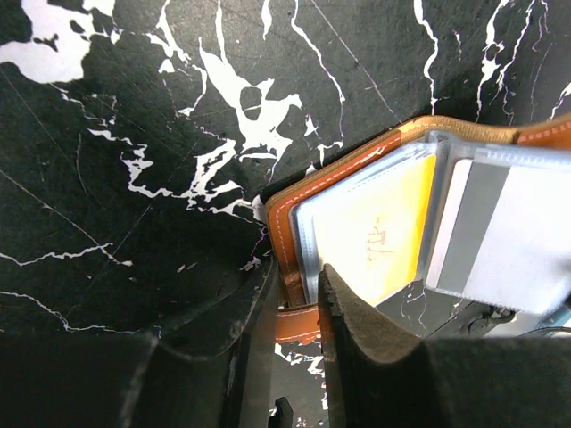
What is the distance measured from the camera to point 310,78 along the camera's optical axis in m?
0.108

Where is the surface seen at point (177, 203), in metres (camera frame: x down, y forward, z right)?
(-0.003, 0.110, -0.030)

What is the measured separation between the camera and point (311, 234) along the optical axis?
0.456ft

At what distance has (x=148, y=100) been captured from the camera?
8.9 centimetres

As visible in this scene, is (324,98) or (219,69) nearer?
(219,69)

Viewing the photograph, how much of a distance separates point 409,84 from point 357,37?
0.104 ft

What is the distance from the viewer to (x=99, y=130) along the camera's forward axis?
0.287 feet

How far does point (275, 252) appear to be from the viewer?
144 millimetres

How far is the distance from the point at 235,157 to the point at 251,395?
62 mm

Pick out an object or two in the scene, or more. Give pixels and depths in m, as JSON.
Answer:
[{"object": "gold-orange card", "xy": [382, 242], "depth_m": 0.164}, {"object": "silver-grey card", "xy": [548, 232], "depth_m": 0.142}]

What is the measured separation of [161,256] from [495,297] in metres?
0.149

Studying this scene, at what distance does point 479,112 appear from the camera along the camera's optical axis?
161 millimetres

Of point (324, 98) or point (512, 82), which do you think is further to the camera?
point (512, 82)

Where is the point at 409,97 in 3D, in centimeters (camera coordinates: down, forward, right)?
(-4.1, 13.3, 4.4)

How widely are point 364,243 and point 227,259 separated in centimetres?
5.8

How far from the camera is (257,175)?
0.119 meters

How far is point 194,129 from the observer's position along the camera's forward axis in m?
0.099
